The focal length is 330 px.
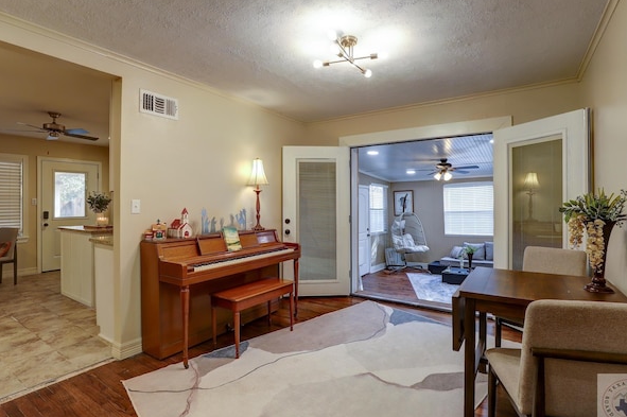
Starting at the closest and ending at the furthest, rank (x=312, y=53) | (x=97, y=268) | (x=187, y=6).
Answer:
(x=187, y=6) < (x=312, y=53) < (x=97, y=268)

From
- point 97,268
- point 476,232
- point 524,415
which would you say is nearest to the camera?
point 524,415

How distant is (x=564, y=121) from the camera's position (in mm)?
2771

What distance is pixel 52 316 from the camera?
3692 mm

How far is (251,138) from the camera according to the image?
3930 mm

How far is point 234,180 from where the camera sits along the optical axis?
369 cm

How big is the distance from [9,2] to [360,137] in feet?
11.2

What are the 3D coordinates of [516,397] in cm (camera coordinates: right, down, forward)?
(85, 79, 139)

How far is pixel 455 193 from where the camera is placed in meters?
8.30

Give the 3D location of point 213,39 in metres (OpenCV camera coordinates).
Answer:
(-0.73, -1.24, 2.44)

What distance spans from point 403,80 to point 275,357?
276 centimetres

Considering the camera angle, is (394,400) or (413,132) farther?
(413,132)

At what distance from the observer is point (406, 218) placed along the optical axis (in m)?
8.81

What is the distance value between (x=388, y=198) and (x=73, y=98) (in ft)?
23.2

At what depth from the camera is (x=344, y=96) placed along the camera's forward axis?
144 inches

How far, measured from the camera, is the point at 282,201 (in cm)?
440

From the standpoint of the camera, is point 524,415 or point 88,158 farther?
point 88,158

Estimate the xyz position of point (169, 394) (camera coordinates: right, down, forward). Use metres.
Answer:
(-0.93, 1.19, 2.17)

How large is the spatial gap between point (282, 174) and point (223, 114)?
1.16 metres

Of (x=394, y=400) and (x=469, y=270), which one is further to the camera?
(x=469, y=270)

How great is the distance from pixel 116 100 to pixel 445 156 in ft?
16.4

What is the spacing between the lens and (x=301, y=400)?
82.2 inches

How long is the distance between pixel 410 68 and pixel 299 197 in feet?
7.03
